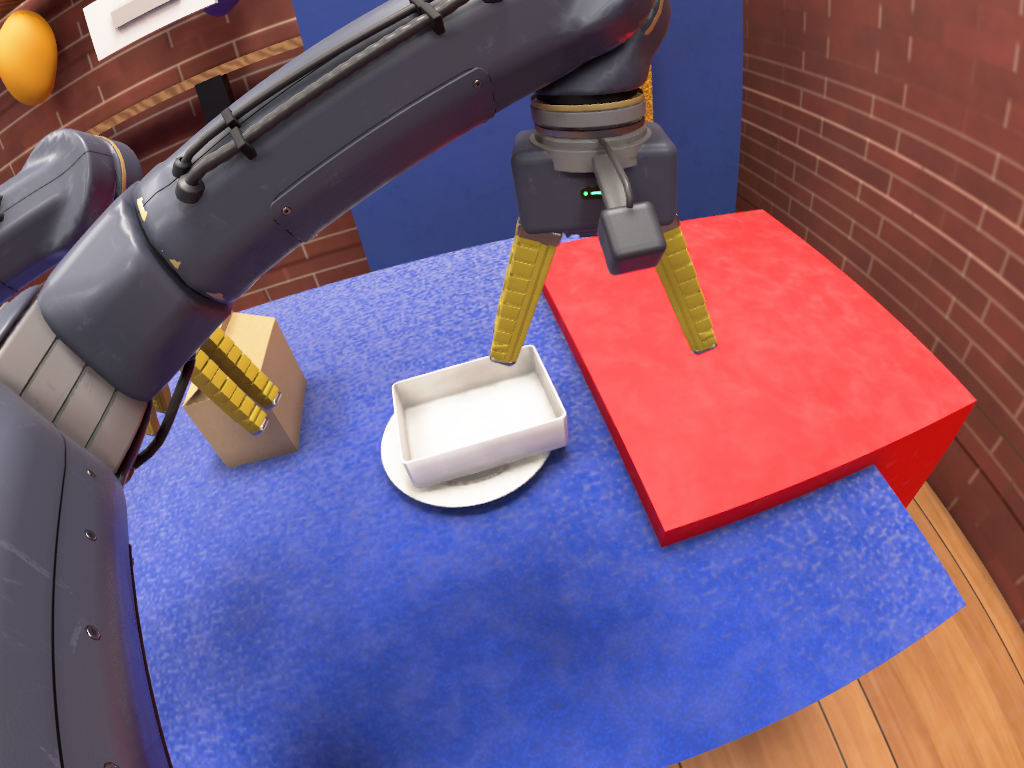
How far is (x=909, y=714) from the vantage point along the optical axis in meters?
0.838

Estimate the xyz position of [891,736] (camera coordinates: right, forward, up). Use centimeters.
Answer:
(95.5, 81.6, -88.7)

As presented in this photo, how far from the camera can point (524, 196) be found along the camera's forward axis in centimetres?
26.7

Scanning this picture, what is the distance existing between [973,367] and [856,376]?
2.877 feet

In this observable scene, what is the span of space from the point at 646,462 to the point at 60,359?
60.6cm

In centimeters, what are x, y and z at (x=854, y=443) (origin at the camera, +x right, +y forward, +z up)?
(46.9, 59.0, -8.2)

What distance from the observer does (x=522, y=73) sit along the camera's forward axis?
19.8 centimetres

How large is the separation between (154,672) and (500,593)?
1.660 ft

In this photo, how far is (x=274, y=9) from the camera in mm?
1334

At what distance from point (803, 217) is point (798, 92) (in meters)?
0.493

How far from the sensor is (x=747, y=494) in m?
0.570

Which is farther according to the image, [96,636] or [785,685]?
[785,685]

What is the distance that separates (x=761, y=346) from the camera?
75.5cm

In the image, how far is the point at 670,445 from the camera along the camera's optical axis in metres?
0.644

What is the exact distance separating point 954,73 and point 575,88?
1430 mm

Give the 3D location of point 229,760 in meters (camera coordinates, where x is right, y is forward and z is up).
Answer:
(-0.333, 0.424, -0.444)

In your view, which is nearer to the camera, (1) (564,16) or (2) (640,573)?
(1) (564,16)

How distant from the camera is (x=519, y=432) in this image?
64.4cm

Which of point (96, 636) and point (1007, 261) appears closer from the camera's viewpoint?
point (96, 636)

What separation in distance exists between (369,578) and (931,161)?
1.677 m

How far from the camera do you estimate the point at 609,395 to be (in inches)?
28.54

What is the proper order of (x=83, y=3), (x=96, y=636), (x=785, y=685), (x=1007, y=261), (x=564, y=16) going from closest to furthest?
(x=96, y=636) < (x=564, y=16) < (x=785, y=685) < (x=1007, y=261) < (x=83, y=3)

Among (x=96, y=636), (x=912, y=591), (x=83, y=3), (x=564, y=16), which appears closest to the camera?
(x=96, y=636)
